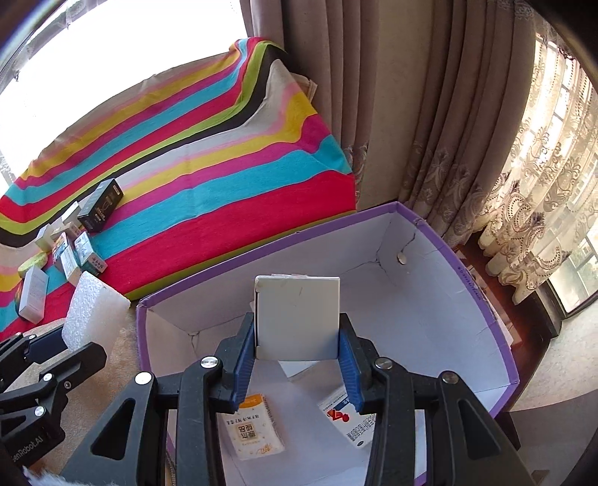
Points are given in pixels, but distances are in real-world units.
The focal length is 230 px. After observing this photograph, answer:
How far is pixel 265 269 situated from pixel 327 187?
12.1 centimetres

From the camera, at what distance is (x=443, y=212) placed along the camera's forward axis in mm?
742

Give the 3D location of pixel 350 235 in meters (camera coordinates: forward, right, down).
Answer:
(0.245, 0.060, -0.025)

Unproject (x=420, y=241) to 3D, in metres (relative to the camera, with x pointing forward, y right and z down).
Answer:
(0.229, 0.140, -0.019)

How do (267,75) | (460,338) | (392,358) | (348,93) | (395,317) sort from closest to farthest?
(460,338) → (392,358) → (395,317) → (267,75) → (348,93)

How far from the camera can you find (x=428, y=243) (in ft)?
0.714

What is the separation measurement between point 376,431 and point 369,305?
0.246m

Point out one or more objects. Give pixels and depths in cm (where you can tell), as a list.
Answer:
- purple box (449,254): 19.6 cm
- orange band (252,401)
- white carton (297,316): 10.3 cm

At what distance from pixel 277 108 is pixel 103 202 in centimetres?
32.1

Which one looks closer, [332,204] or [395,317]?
[332,204]

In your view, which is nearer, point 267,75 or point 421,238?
point 421,238

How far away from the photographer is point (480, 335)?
168 millimetres

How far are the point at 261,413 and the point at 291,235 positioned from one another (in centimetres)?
18.6

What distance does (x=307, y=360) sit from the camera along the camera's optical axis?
98 mm

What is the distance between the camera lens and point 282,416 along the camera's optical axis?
21.8cm

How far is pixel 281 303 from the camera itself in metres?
0.104

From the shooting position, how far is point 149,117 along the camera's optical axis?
0.429 meters

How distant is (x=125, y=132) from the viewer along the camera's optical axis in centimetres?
41.8
